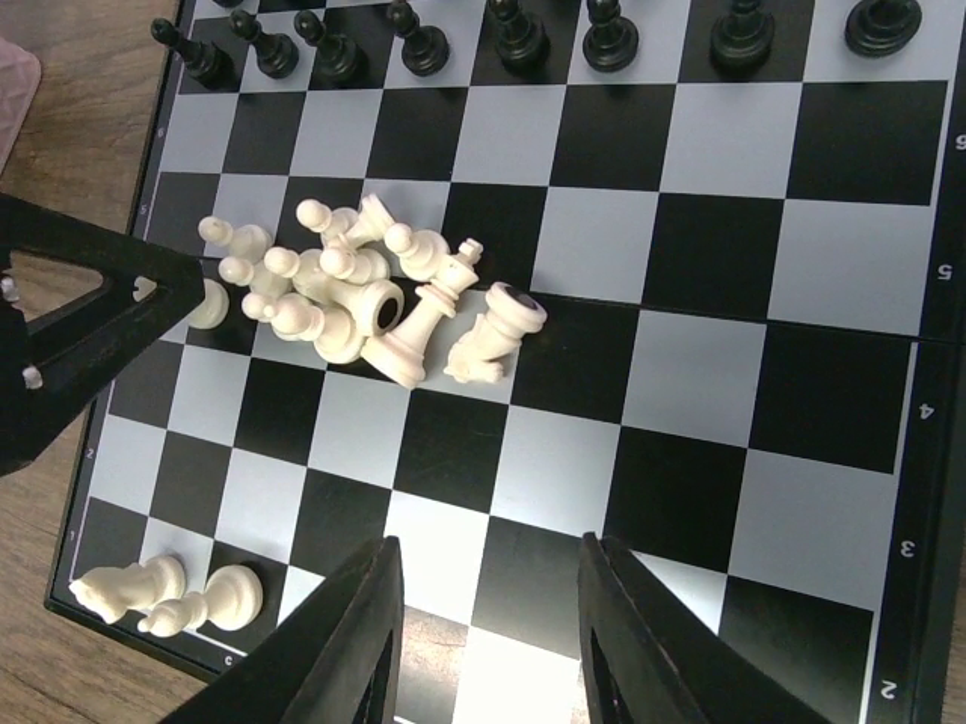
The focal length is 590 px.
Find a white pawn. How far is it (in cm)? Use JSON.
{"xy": [397, 353], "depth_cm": 16.5}
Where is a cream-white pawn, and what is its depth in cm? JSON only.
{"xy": [230, 602], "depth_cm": 18.3}
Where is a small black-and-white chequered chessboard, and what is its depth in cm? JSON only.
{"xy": [729, 398], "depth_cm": 14.9}
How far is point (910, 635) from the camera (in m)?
0.131
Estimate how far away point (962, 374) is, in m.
0.133
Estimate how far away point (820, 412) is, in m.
0.142
